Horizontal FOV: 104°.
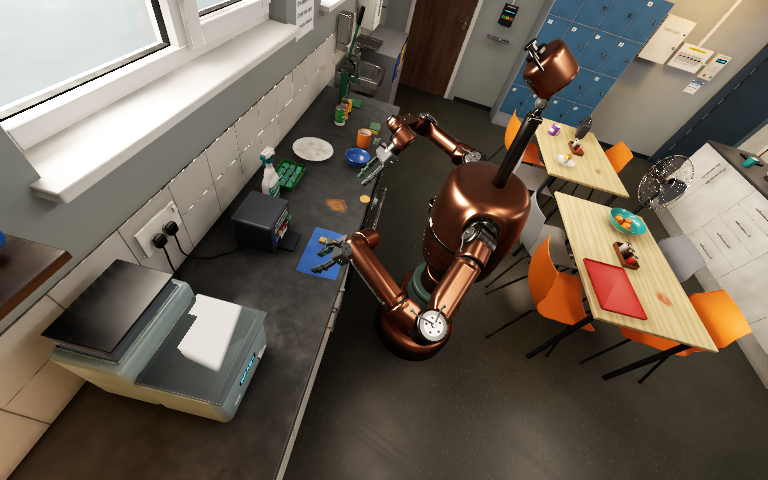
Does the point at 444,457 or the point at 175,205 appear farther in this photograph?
the point at 444,457

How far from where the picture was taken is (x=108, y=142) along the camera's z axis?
70.7 centimetres

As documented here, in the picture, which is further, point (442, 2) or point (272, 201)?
point (442, 2)

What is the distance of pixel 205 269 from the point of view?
114.7 cm

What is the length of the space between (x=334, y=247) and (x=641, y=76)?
5.384 m

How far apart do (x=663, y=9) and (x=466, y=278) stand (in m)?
4.597

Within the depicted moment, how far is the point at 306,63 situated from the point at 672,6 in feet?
13.965

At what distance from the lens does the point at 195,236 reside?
1.180 m

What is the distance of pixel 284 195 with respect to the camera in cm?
148.3

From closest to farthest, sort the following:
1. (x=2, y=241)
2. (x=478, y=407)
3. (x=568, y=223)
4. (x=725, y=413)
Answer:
(x=2, y=241)
(x=478, y=407)
(x=568, y=223)
(x=725, y=413)

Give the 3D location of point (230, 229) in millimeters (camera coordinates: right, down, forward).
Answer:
(-653, -45, 1288)

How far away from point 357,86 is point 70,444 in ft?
8.377

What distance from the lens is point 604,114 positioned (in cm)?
463.4

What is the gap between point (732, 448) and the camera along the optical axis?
6.889 feet

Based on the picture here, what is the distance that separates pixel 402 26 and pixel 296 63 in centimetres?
340.1

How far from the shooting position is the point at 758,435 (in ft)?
7.240

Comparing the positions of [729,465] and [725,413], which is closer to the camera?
[729,465]

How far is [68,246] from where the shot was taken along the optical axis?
0.701 m

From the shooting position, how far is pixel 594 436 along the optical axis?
195.1cm

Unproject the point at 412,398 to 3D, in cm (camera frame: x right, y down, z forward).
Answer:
(17.5, 97.5, 186.3)

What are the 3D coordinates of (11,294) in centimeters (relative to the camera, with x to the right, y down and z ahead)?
(-58.0, 8.5, 47.1)

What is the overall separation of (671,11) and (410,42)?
3.193 meters

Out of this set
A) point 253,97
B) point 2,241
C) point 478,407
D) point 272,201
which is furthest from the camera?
point 478,407
